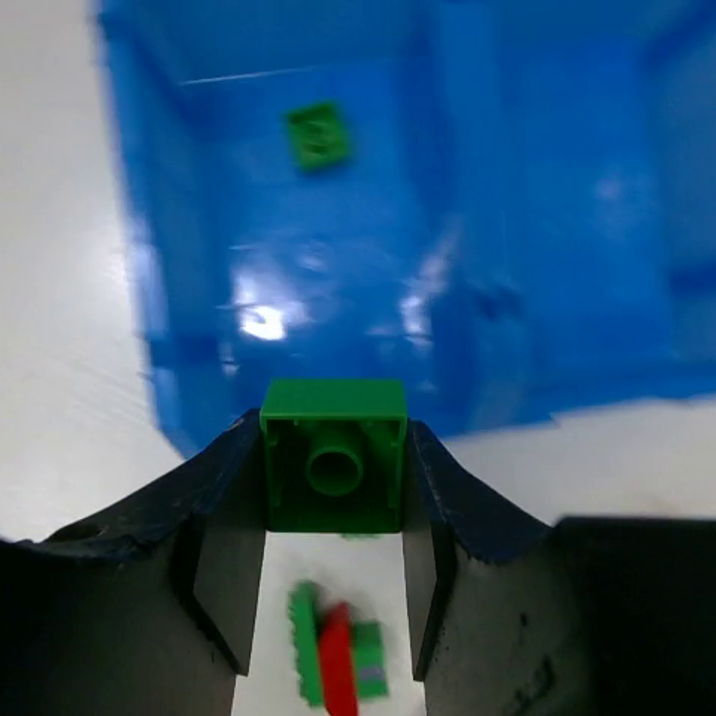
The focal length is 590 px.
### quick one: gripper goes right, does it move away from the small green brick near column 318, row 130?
Yes.

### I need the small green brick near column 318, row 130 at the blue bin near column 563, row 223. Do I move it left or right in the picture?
Right.

